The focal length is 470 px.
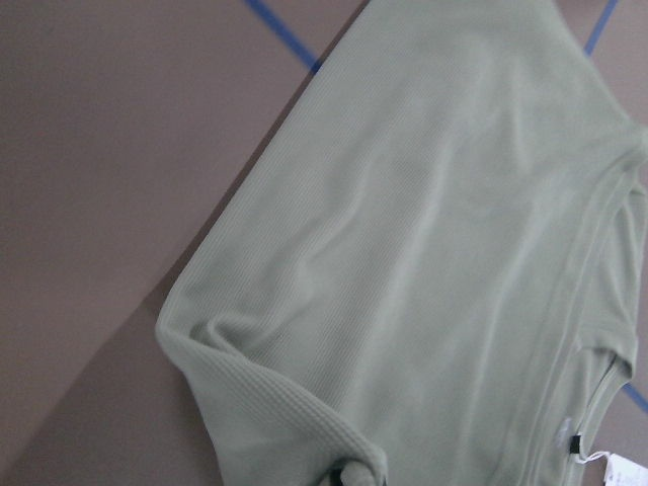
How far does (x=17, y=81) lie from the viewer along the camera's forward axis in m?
0.226

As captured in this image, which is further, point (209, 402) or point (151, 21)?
point (151, 21)

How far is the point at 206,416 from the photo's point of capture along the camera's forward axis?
23.7cm

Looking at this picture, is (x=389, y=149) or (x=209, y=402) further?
(x=389, y=149)

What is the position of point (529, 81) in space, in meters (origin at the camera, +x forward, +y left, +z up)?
(0.394, -0.171, 0.138)

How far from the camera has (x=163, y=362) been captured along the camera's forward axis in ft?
0.801

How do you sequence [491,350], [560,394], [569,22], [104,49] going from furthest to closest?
[569,22], [560,394], [491,350], [104,49]

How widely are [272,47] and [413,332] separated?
20.4 centimetres

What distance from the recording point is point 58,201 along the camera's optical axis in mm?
230

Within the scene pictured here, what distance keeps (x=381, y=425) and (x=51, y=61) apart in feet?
0.896

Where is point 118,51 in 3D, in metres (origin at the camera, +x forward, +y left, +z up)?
(0.248, 0.109, 0.103)

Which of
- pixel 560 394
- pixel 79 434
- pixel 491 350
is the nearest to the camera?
pixel 79 434

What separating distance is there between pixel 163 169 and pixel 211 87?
5.7 cm

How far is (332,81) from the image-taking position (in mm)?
305

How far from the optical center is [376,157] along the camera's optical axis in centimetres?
31.5

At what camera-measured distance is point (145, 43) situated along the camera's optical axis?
0.255 meters

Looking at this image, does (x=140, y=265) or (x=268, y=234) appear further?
(x=268, y=234)

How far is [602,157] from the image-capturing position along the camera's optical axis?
0.431 metres

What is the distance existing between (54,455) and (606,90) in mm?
515

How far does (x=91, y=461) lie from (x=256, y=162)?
17.6 cm

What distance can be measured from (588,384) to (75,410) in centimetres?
37.7

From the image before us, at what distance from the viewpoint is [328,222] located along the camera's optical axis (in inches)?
11.43

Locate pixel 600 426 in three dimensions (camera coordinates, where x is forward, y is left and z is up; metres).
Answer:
(0.389, -0.229, -0.150)
